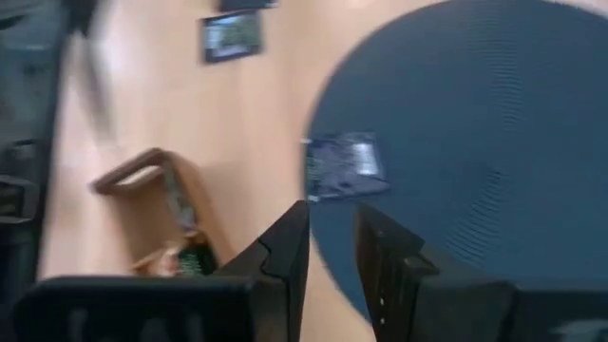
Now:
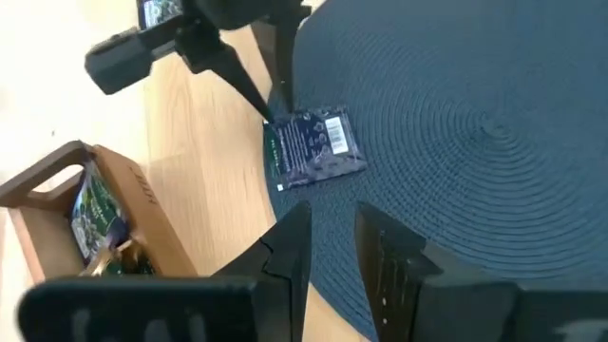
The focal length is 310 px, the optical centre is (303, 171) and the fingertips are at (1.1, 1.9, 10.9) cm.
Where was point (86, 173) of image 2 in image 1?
[164, 172]
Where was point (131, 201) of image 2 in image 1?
[195, 199]
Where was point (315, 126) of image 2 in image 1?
[344, 149]
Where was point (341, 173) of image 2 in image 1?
[365, 192]
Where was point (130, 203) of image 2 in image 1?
[195, 201]
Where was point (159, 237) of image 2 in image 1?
[214, 228]
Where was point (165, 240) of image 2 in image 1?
[218, 231]
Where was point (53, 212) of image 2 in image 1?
[131, 200]
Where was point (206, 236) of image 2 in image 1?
[252, 233]
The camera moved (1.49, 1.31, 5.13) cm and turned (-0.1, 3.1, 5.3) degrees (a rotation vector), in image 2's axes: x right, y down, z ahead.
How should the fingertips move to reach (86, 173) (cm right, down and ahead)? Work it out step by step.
Match in image 1: (164, 172)
Lens distortion: small
Without the rotation = (164, 172) rotated by (0.1, -3.1, -5.3) degrees = (144, 185)
Parallax in x = 144 − 86 = 58 px
Pixels from centre = 144 − 303 = -159 px
Depth = (focal length × move right − pixels from centre × move ahead) / parallax = (310 × 1.49 − (-159) × 5.13) / 58 = (461.9 − (-815.67)) / 58 = 1277.57 / 58 = 22.0 cm
Right of the camera ≈ -15.6 cm
Down from the camera ≈ 0.2 cm
From the fingertips = (right, down, depth) − fingertips = (-15.6, 0.2, 22.0) − (1.1, 1.9, 10.9) = (-16.7, -1.7, 11.1) cm
Between the fingers? no
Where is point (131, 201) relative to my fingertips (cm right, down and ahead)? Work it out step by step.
Match in image 1: (195, 199)
Lens distortion: small
Without the rotation = (195, 199) rotated by (0.1, -3.1, -5.3) degrees = (179, 210)
Parallax in x = 179 − 131 = 48 px
Pixels from centre = 179 − 303 = -124 px
Depth = (focal length × move right − pixels from centre × move ahead) / parallax = (310 × 1.49 − (-124) × 5.13) / 48 = (461.9 − (-636.12)) / 48 = 1098.02 / 48 = 22.9 cm
Right of the camera = (x − centre x) × depth / focal length = (131 − 303) × 22.9 / 310 = -12.7 cm
Down from the camera = (y − centre y) × depth / focal length = (201 − 171) × 22.9 / 310 = 2.2 cm
From the fingertips = (right, down, depth) − fingertips = (-12.7, 2.2, 22.9) − (1.1, 1.9, 10.9) = (-13.8, 0.3, 12.0) cm
Between the fingers? no
